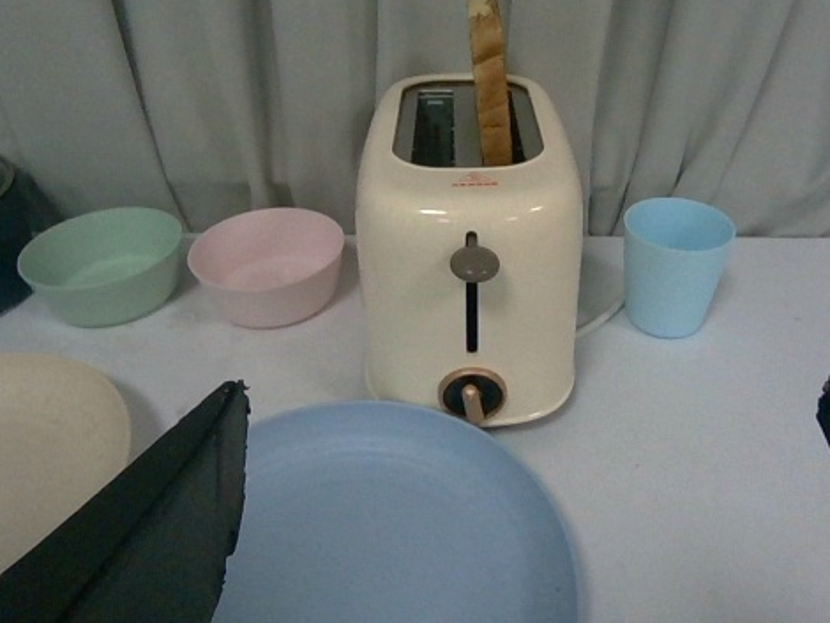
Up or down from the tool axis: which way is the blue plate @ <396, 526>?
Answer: Move the gripper down.
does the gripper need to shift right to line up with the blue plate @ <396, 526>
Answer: no
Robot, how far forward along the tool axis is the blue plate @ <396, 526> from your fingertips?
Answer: Roughly 16.5 centimeters ahead of the tips.
